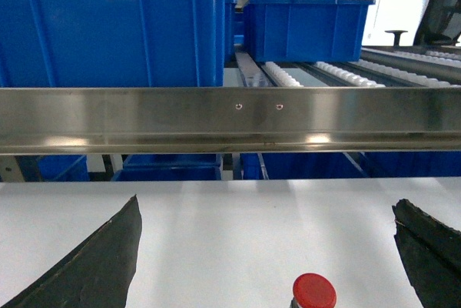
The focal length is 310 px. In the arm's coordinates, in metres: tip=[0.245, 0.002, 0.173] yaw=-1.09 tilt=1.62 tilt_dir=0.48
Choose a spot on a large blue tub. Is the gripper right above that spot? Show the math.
Large blue tub: at (107, 22)
Going straight down, the gripper lands: below the picture
Error right in the picture ~ -0.169 m
Error up in the picture ~ 0.342 m
Picture right, in the arm's axes = (cos(yaw), sin(yaw)) = (cos(-1.09), sin(-1.09)) = (0.462, -0.887)
Picture up, in the arm's axes = (-sin(yaw), cos(yaw)) = (0.887, 0.462)
Move = error right * picture right + error up * picture up = -0.169 * (0.462, -0.887) + 0.342 * (0.887, 0.462) = (0.225, 0.308) m
Goal = tip + move = (0.245, 0.002) + (0.225, 0.308) = (0.470, 0.310) m
Distance to move = sqrt(0.225**2 + 0.308**2) = 0.381 m
Lined up (within 0.02 m)? 0.381 >= 0.02, so no
